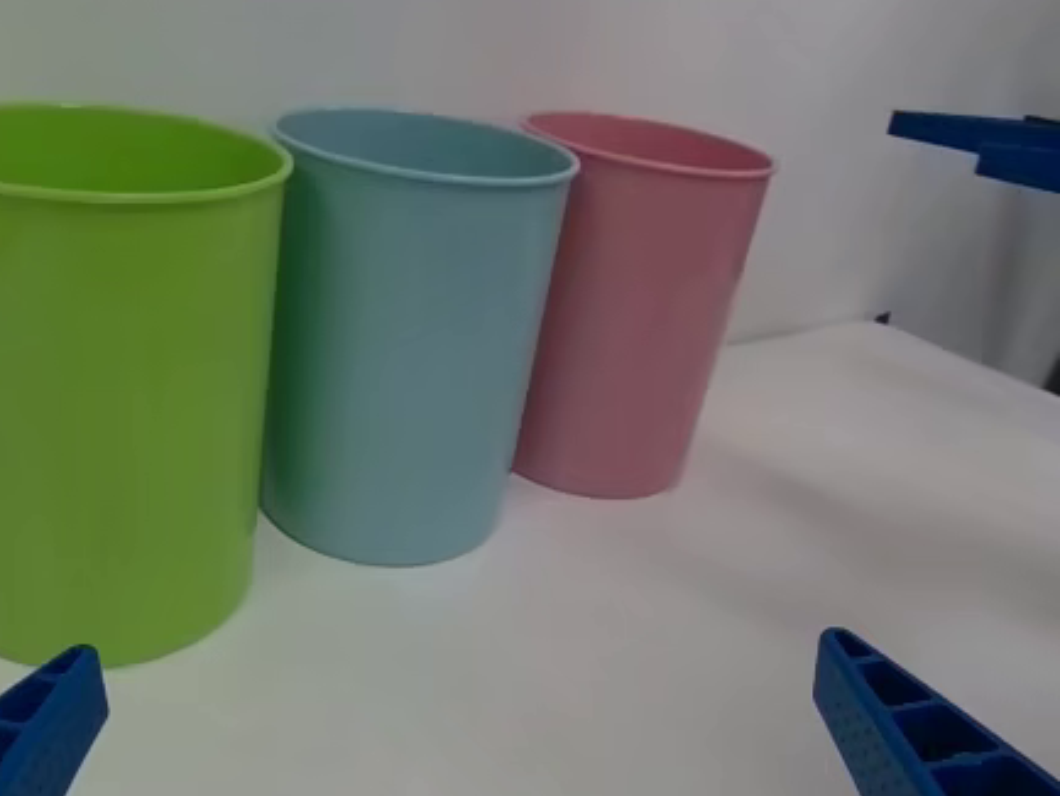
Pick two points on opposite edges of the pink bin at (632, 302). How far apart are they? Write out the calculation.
True size ≈ 25.4 cm
Edges: (639, 496), (648, 122)
Apparent size = sqrt((648 - 639)^2 + (496 - 122)^2) = 374 px
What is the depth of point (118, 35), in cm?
49.5
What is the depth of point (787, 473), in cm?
69.9
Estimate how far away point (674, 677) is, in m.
0.478
